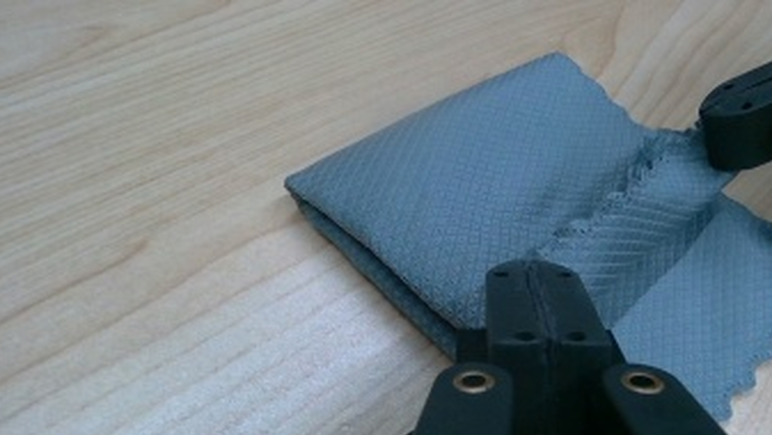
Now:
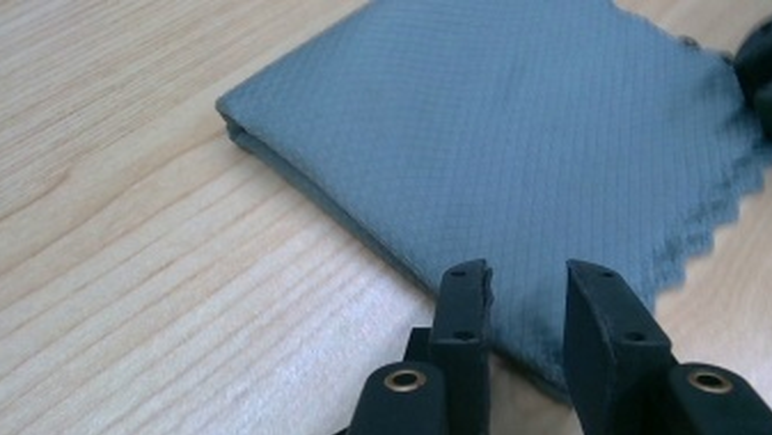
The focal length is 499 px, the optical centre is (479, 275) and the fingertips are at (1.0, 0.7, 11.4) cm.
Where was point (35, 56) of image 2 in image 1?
[119, 116]
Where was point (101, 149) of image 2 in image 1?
[180, 221]
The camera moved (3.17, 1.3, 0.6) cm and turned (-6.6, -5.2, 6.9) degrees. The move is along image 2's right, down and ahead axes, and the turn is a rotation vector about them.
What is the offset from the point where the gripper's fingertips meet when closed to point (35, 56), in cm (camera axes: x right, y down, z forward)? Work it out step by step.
Match in image 1: (119, 116)
Lens distortion: small
Without the rotation = (119, 116) rotated by (6.6, 5.2, -6.9) degrees = (153, 104)
Parallax in x = 153 − 35 = 118 px
Pixels from centre = 153 − 479 = -326 px
Depth = (focal length × move right − pixels from centre × move ahead) / parallax = (499 × 3.17 − (-326) × 0.6) / 118 = (1581.83 − (-195.6)) / 118 = 1777.43 / 118 = 15.1 cm
Right of the camera = (x − centre x) × depth / focal length = (35 − 479) × 15.1 / 499 = -13.4 cm
Down from the camera = (y − centre y) × depth / focal length = (56 − 275) × 15.1 / 499 = -6.6 cm
Offset = (right, down, depth) − fingertips = (-13.4, -6.6, 15.1) − (1.0, 0.7, 11.4) = (-14.4, -7.3, 3.7) cm
If I closed now, would that point be between the fingertips? no
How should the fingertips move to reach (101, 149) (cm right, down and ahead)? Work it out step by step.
Match in image 1: (180, 221)
Lens distortion: small
Without the rotation = (180, 221) rotated by (6.6, 5.2, -6.9) degrees = (227, 199)
Parallax in x = 227 − 101 = 126 px
Pixels from centre = 227 − 479 = -252 px
Depth = (focal length × move right − pixels from centre × move ahead) / parallax = (499 × 3.17 − (-252) × 0.6) / 126 = (1581.83 − (-151.2)) / 126 = 1733.03 / 126 = 13.8 cm
Right of the camera = (x − centre x) × depth / focal length = (101 − 479) × 13.8 / 499 = -10.5 cm
Down from the camera = (y − centre y) × depth / focal length = (149 − 275) × 13.8 / 499 = -3.5 cm
Offset = (right, down, depth) − fingertips = (-10.5, -3.5, 13.8) − (1.0, 0.7, 11.4) = (-11.5, -4.2, 2.4) cm
If I closed now, would that point be between the fingertips? no
